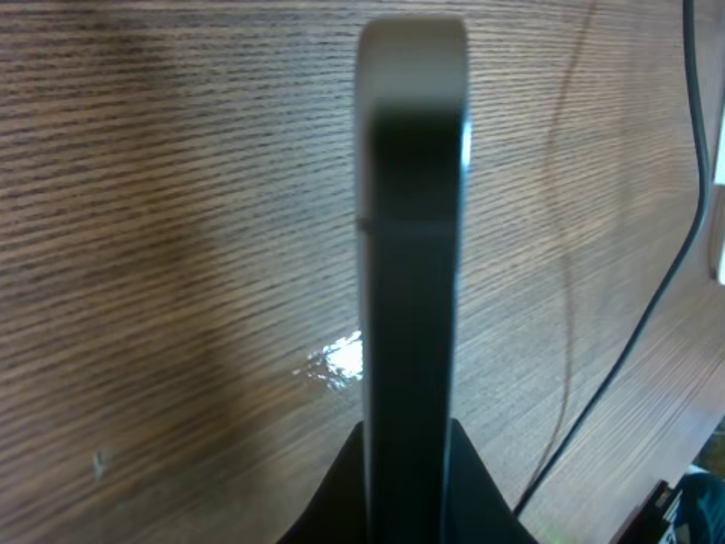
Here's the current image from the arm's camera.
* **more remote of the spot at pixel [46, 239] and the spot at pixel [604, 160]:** The spot at pixel [604, 160]
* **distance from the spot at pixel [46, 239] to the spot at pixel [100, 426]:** 4.5 cm
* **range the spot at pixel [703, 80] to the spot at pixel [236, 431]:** 34.0 cm
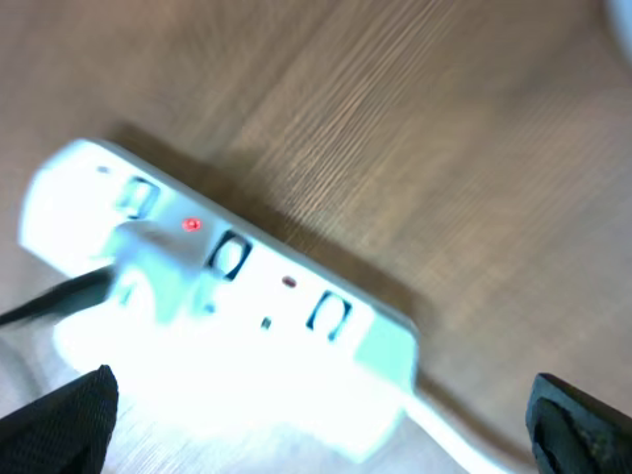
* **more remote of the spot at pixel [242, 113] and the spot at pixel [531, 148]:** The spot at pixel [242, 113]
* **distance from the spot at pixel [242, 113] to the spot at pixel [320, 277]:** 8.9 cm
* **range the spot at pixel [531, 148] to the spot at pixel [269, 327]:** 14.1 cm
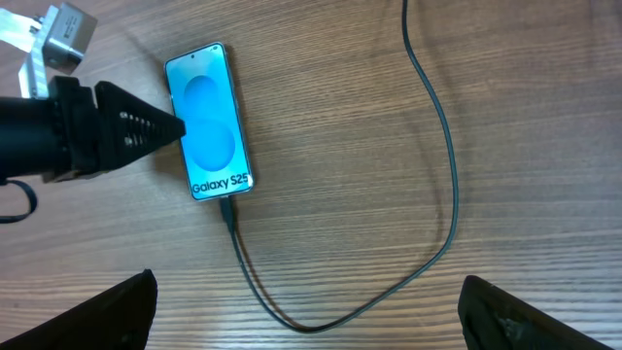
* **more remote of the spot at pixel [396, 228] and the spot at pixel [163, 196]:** The spot at pixel [163, 196]
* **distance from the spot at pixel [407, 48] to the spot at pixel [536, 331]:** 25.6 cm
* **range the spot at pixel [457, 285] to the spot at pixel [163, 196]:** 30.0 cm
